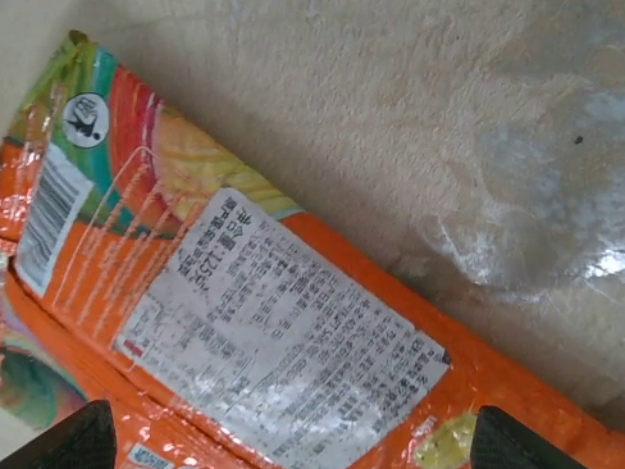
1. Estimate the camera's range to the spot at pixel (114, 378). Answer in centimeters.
12.0 cm
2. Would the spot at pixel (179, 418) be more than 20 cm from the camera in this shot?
no
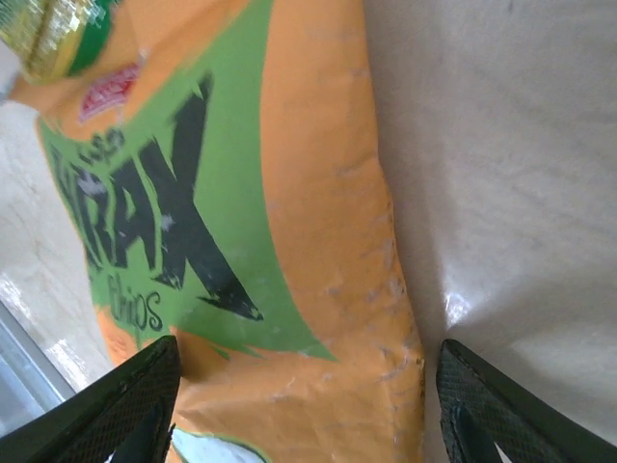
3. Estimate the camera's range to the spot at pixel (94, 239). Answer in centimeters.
11.7 cm
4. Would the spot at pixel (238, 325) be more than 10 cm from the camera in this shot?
no
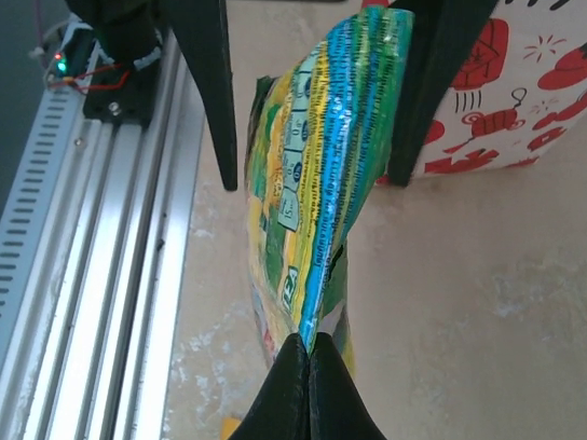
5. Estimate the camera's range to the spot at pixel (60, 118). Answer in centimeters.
45.4 cm
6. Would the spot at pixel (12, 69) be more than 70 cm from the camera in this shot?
no
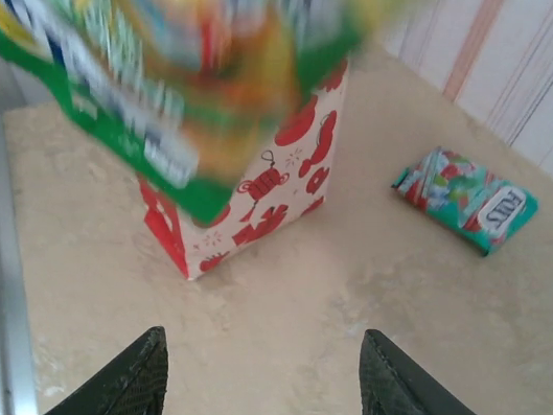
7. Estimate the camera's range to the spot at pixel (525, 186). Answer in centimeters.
59.6 cm
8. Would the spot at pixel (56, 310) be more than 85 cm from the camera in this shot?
no
